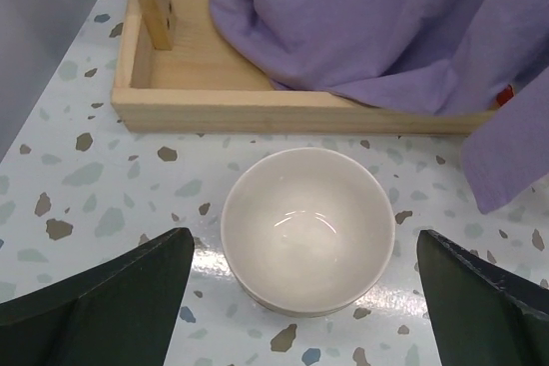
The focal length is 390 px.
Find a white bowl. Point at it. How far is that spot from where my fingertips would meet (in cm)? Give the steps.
Where the fingertips would meet: pixel (304, 238), depth ≈ 14.8 cm
White bowl: pixel (309, 220), depth ≈ 31.8 cm
Ahead = object depth − fingertip depth = 31.8 − 14.8 = 17.0 cm
Right of the fingertips ≈ -0.5 cm
Down from the fingertips ≈ 1.3 cm
Distance = √(ahead² + right² + down²) = √(17.0² + (-0.5)² + 1.3²) = 17.1 cm
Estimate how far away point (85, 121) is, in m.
0.361
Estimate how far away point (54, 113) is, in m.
0.361
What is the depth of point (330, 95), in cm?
34.5
